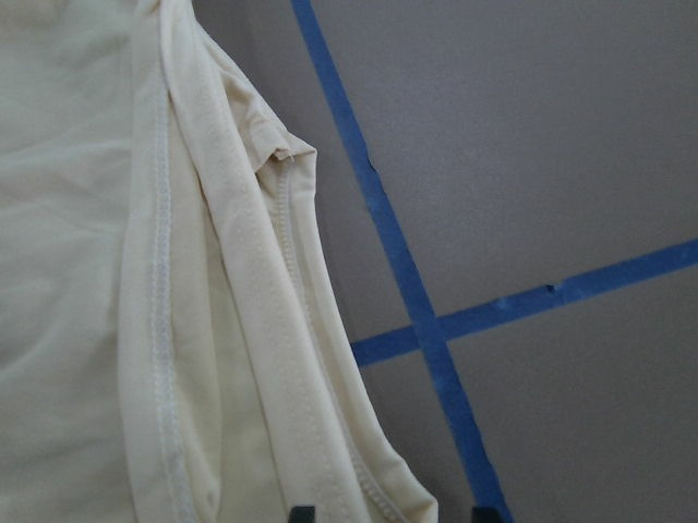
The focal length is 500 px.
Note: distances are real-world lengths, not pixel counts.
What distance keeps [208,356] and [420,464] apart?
0.09m

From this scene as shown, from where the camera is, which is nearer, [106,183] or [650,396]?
[650,396]

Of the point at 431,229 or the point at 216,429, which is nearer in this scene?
the point at 216,429

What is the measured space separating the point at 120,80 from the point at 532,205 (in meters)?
0.20

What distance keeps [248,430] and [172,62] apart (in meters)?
0.17

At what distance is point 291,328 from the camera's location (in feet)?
0.61

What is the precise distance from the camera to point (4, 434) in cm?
17.9

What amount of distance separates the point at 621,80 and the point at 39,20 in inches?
11.56

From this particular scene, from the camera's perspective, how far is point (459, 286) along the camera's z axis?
0.20 metres

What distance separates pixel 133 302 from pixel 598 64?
0.783 feet

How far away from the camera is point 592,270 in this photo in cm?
20.2

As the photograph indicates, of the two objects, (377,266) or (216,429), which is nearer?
(216,429)

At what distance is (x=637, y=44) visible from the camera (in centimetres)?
25.0

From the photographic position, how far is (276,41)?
26.4cm

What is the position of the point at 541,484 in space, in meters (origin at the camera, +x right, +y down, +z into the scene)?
(0.064, 0.075, 0.167)

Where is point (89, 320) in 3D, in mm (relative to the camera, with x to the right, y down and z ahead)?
(-101, 24, 195)

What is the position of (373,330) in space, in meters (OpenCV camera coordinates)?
(0.009, 0.028, 0.197)

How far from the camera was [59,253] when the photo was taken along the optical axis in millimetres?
210

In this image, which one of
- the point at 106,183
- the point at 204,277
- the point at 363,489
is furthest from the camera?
the point at 106,183

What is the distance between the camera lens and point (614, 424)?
0.575 feet

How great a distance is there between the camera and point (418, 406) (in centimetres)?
18.4

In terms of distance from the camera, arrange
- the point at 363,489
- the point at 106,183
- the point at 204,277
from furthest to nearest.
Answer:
1. the point at 106,183
2. the point at 204,277
3. the point at 363,489

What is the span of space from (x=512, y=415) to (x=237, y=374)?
0.10 m
